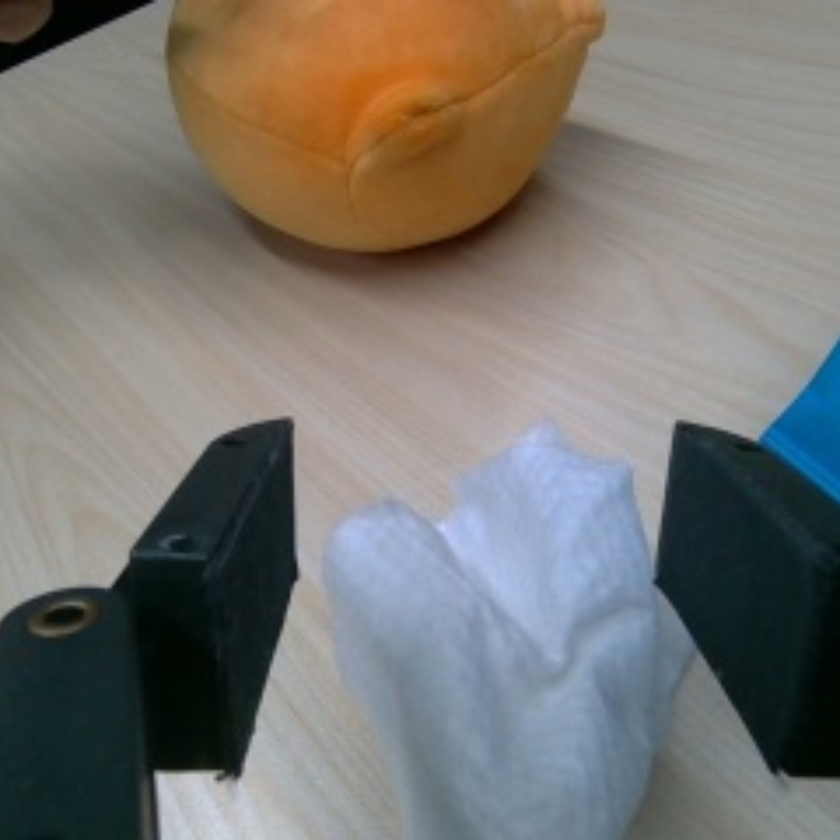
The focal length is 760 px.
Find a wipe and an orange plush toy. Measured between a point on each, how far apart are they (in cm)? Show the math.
Wipe: pixel (512, 638), depth ≈ 11.4 cm
Orange plush toy: pixel (372, 110), depth ≈ 21.5 cm
Difference across the image ≈ 12.3 cm
Depth difference = 21.5 - 11.4 = 10.1 cm
Straight-line distance = √(difference across the image² + depth difference²) = √(12.3² + 10.1²) = 15.9 cm
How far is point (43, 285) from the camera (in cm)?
32.1
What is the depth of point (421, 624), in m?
0.116
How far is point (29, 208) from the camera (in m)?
0.376
